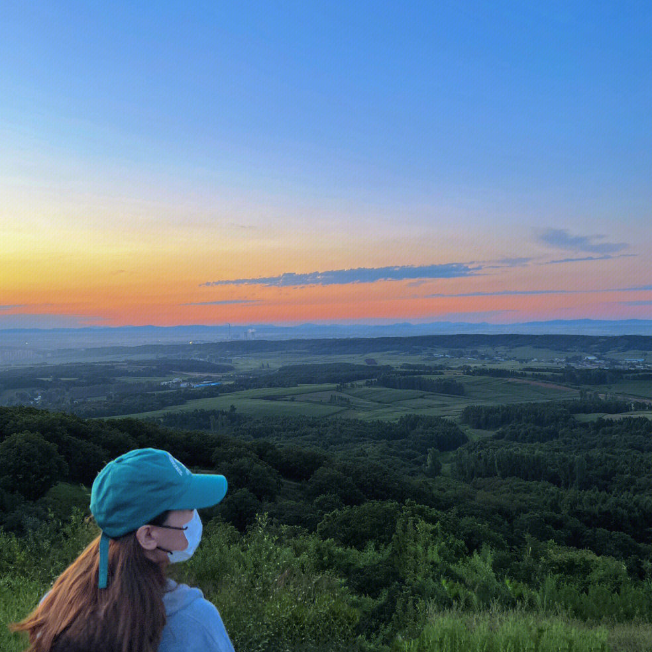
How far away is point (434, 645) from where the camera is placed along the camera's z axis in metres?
5.29

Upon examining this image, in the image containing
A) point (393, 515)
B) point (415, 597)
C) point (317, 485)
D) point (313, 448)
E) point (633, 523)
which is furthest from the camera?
point (313, 448)

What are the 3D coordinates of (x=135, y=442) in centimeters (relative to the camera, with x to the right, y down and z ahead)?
(-1472, 905, 4184)

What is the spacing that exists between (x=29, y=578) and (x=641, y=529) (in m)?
58.4

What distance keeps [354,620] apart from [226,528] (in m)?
8.67

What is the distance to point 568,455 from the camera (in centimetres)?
7864

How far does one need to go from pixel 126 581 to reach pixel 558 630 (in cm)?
529

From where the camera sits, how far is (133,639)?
173 cm

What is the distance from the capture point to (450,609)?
7.48 meters

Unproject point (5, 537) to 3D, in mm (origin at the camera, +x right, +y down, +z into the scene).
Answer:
(-6386, 4238, 10745)

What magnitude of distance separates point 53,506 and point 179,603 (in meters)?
26.4

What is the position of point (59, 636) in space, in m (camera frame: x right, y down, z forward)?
(-0.89, 1.04, 1.80)

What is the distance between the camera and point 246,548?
9665 millimetres

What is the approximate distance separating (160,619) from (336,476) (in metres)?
41.3

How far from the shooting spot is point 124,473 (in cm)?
187

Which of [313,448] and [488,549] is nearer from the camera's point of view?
[488,549]

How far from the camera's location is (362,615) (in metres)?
6.77

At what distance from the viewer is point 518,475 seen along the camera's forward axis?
76.2 m

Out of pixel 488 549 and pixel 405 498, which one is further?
pixel 405 498

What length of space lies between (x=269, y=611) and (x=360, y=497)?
3706cm

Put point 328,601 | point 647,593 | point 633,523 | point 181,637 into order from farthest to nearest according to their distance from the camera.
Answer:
1. point 633,523
2. point 647,593
3. point 328,601
4. point 181,637

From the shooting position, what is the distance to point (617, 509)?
5292cm

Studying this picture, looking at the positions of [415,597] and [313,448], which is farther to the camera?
[313,448]
